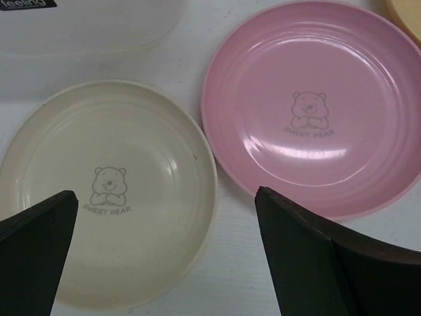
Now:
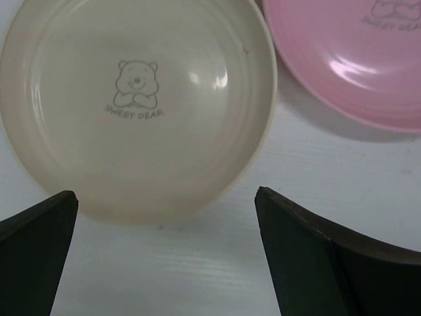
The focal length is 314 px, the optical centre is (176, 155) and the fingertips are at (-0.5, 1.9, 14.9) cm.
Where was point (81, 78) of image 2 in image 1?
[64, 182]
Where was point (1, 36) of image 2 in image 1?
[2, 152]
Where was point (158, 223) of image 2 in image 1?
[130, 305]
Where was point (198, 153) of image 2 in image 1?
[161, 242]
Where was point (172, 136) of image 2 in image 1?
[138, 228]
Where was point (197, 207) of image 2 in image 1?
[164, 285]
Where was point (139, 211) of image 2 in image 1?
[112, 296]
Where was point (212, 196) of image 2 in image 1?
[176, 274]
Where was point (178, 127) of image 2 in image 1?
[143, 220]
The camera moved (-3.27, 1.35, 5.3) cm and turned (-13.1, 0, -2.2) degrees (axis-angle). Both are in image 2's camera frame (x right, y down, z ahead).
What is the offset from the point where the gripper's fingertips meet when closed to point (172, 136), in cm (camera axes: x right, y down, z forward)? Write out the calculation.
In image 1: (138, 228)
Lens distortion: small
Without the rotation = (138, 228) rotated by (13.1, 0, 2.2) degrees = (138, 153)
Shift in x = 138 − 172 = -34 px
Pixels from centre = 138 − 176 = -38 px
Depth = (focal length × move right − pixels from centre × move ahead) ÷ shift = (314 × (-3.27) − (-38) × 5.3) ÷ (-34) = (-1026.78 − (-201.4)) ÷ (-34) = -825.38 ÷ (-34) = 24.3 cm
Right of the camera = (x − centre x) × depth ÷ focal length = (172 − 176) × 24.3 ÷ 314 = -0.3 cm
Down from the camera = (y − centre y) × depth ÷ focal length = (136 − 155) × 24.3 ÷ 314 = -1.5 cm
From the fingertips = (right, down, depth) − fingertips = (-0.3, -1.5, 24.3) − (-0.5, 1.9, 14.9) = (0.2, -3.4, 9.4) cm
Would closing now pinch that exact spot? no
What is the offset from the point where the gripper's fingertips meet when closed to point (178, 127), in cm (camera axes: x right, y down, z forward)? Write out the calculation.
In image 1: (143, 220)
Lens distortion: small
Without the rotation = (143, 220) rotated by (13.1, 0, 2.2) degrees = (143, 146)
Shift in x = 143 − 178 = -35 px
Pixels from centre = 143 − 176 = -33 px
Depth = (focal length × move right − pixels from centre × move ahead) ÷ shift = (314 × (-3.27) − (-33) × 5.3) ÷ (-35) = (-1026.78 − (-174.9)) ÷ (-35) = -851.88 ÷ (-35) = 24.3 cm
Right of the camera = (x − centre x) × depth ÷ focal length = (178 − 176) × 24.3 ÷ 314 = 0.2 cm
Down from the camera = (y − centre y) × depth ÷ focal length = (127 − 155) × 24.3 ÷ 314 = -2.2 cm
From the fingertips = (right, down, depth) − fingertips = (0.2, -2.2, 24.3) − (-0.5, 1.9, 14.9) = (0.7, -4.1, 9.4) cm
Would closing now pinch that exact spot? no
